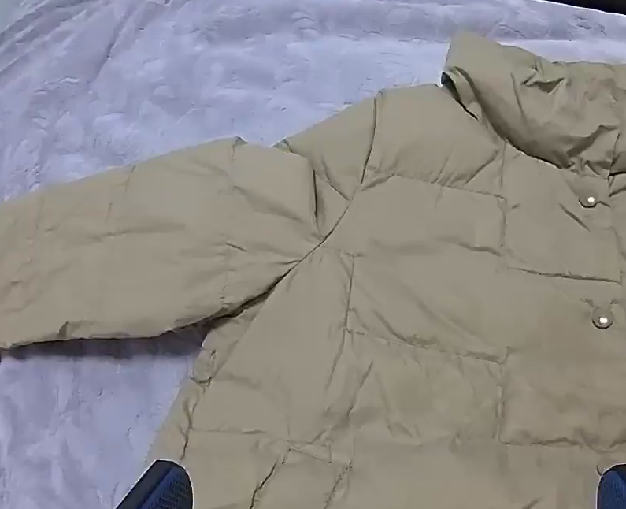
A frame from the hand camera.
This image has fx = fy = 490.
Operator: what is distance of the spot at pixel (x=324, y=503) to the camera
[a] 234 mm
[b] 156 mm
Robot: [a]
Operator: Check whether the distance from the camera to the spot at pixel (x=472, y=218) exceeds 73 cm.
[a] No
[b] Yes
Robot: [a]
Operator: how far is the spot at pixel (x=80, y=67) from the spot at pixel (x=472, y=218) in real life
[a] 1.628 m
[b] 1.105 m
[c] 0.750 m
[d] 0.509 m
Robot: [d]
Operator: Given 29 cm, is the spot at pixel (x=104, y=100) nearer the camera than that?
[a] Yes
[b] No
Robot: [b]
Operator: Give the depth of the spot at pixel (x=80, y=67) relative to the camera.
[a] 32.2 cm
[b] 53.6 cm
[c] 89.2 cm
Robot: [b]
